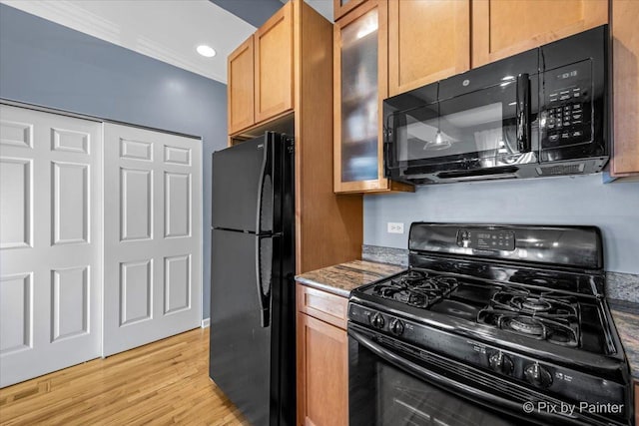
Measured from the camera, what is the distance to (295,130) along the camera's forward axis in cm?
153

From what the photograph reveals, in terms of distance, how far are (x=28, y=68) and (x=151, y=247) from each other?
1612 mm

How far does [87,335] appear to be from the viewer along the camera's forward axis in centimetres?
234

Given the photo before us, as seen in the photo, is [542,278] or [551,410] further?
[542,278]

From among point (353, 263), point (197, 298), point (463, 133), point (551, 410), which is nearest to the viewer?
point (551, 410)

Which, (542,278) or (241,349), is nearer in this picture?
(542,278)

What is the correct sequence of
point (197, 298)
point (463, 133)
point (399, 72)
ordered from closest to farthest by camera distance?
point (463, 133) < point (399, 72) < point (197, 298)

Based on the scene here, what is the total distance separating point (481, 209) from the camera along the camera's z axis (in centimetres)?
144

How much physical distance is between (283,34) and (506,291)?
176 cm

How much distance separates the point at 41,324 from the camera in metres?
2.13

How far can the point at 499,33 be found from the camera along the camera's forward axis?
109 centimetres

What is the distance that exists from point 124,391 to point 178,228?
1.40 meters

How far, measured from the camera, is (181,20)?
7.19ft

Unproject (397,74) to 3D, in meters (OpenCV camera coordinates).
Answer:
(0.40, -0.70, 1.39)

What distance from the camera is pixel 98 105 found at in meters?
2.29

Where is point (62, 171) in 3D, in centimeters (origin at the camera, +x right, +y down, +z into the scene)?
(-207, -34, 221)

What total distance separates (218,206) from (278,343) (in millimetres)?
972

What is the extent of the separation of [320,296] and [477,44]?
1.31 metres

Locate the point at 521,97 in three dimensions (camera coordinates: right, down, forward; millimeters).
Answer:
(740, -424, 1002)

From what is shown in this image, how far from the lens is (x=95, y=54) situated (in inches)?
89.1

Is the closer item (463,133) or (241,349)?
(463,133)

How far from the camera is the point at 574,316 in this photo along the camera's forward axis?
89 cm

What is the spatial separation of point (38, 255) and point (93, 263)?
35 centimetres
